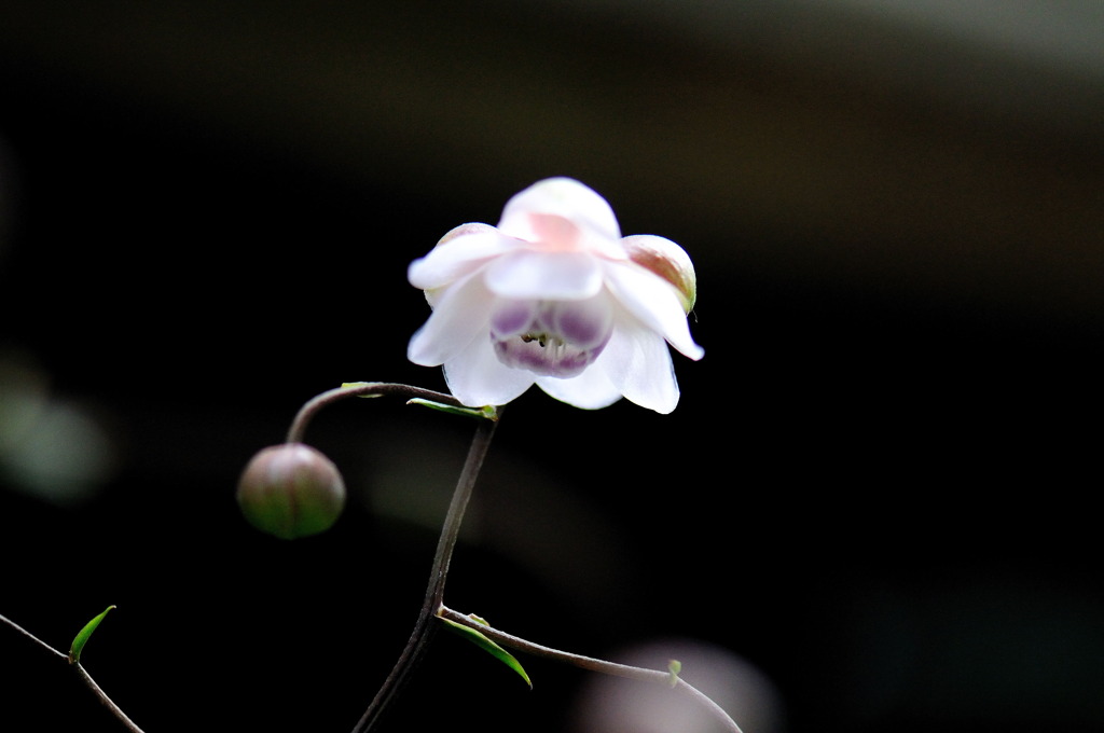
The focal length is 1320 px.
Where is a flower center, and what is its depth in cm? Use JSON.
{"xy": [551, 333], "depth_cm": 14.8}
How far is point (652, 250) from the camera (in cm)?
14.4
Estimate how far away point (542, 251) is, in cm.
14.2
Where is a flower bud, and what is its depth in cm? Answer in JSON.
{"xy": [290, 492], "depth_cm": 15.2}
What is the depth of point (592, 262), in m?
0.143
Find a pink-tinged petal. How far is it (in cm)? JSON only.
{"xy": [559, 205], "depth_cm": 13.2}
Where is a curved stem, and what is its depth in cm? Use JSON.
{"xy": [360, 393], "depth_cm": 14.4}
